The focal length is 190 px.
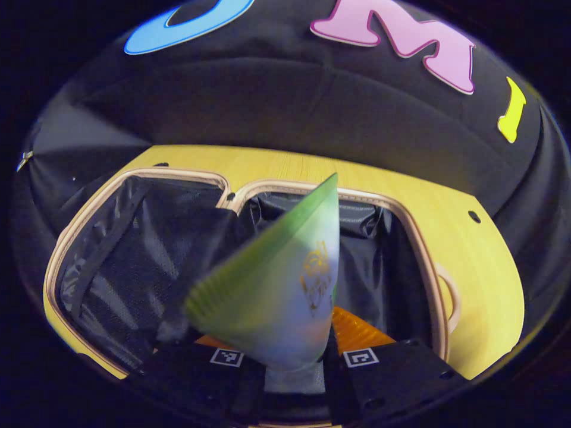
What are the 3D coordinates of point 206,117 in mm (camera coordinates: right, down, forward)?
(-183, -247, 355)

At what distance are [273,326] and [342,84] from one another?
1.298 feet

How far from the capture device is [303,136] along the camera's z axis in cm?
39.2

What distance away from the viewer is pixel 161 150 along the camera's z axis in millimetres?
463

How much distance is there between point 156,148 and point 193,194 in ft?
1.346

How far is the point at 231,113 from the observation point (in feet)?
1.125

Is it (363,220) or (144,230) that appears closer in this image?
(144,230)

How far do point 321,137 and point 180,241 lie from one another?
0.360m

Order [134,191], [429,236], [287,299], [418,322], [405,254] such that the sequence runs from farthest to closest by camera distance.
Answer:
[429,236] → [134,191] → [405,254] → [418,322] → [287,299]

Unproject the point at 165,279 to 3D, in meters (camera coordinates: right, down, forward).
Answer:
(-0.124, 0.075, 0.156)

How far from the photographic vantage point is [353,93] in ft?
0.898

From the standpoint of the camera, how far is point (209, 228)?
19.9cm

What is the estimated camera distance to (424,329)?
11.4 cm

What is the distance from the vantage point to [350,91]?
0.273 meters

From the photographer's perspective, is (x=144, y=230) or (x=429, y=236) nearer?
(x=144, y=230)

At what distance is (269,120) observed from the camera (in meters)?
0.359

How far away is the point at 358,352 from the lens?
0.060m

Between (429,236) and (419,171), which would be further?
(419,171)

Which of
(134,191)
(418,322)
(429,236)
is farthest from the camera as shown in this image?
(429,236)

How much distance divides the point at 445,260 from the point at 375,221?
20.6cm

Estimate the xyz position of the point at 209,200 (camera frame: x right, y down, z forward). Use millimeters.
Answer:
(-104, -22, 243)

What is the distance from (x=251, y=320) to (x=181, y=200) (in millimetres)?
225

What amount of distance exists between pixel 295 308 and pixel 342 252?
0.172m
